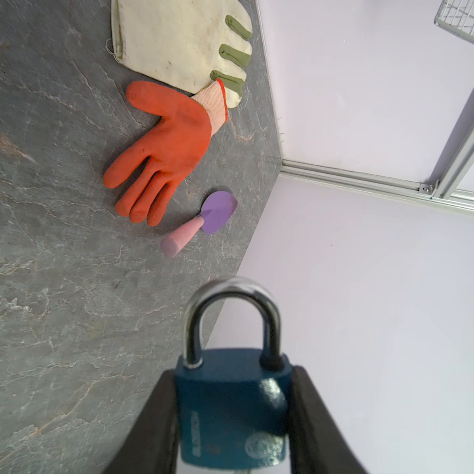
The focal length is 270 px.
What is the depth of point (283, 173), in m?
0.783
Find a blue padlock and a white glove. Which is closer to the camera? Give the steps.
Blue padlock: pixel (231, 383), depth ≈ 7.9 cm
White glove: pixel (179, 39), depth ≈ 30.6 cm
Comparison: 7.9 < 30.6
Closer to the camera: blue padlock
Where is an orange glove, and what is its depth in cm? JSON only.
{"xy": [173, 146], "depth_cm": 31.9}
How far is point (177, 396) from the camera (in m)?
0.081
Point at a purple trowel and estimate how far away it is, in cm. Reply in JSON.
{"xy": [220, 204], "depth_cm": 48.1}
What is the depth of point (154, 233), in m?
0.362
